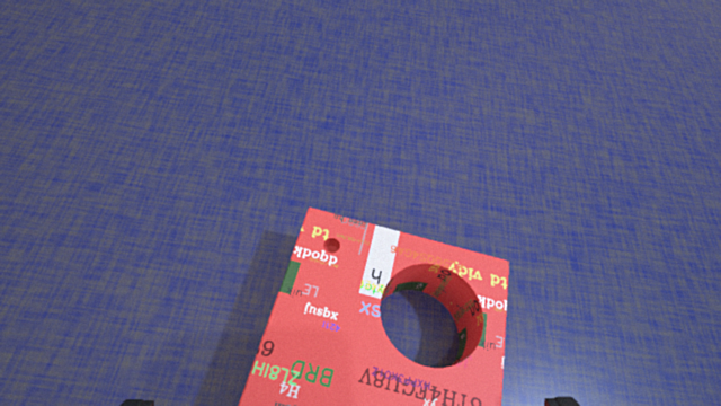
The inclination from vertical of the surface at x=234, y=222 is 90 deg.
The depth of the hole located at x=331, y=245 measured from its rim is 0.6 cm.
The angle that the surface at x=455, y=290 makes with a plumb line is 0 deg.
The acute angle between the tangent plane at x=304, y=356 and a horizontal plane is 0 deg.
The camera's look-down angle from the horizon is 58 deg.
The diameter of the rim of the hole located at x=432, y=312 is 3.6 cm.
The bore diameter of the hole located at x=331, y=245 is 0.6 cm.
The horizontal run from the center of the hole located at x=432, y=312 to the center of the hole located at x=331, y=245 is 4.2 cm.
